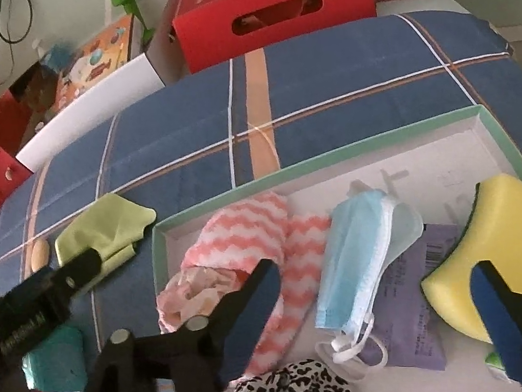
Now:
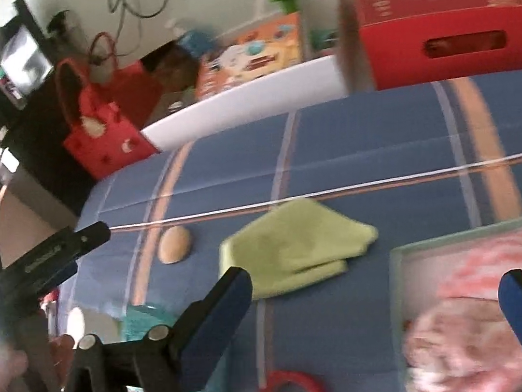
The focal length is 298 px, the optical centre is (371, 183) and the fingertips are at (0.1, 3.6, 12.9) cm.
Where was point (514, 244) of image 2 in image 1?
[241, 207]
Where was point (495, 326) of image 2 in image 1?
[208, 293]
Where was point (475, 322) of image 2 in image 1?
[198, 289]
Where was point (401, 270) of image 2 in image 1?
[164, 246]
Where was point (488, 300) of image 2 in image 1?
[207, 267]
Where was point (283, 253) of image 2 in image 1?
[93, 245]
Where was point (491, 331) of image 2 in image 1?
[207, 298]
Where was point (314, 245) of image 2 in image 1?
[114, 234]
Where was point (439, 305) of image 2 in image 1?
[175, 275]
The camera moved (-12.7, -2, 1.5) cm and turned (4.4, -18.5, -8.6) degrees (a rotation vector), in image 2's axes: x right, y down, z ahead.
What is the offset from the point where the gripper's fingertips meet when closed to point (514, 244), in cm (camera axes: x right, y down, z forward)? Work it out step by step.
In image 1: (241, 207)
Lens distortion: too large to triangulate
Depth by eye ≈ 18.2 cm
Right of the camera ≈ 9.7 cm
Down from the camera ≈ 4.1 cm
Offset = (right, down, depth) − fingertips = (9.7, 4.1, 18.2) − (0.1, 3.6, 12.9) = (9.6, 0.5, 5.3) cm
Would the fingertips close on that exact spot? no
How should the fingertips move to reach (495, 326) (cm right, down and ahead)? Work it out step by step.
In image 1: (208, 293)
Lens distortion: too large to triangulate
Depth by eye ≈ 15.4 cm
Right of the camera ≈ 7.5 cm
Down from the camera ≈ 8.6 cm
Offset = (right, down, depth) − fingertips = (7.5, 8.6, 15.4) − (0.1, 3.6, 12.9) = (7.4, 5.0, 2.5) cm
Would the fingertips close on that exact spot? no
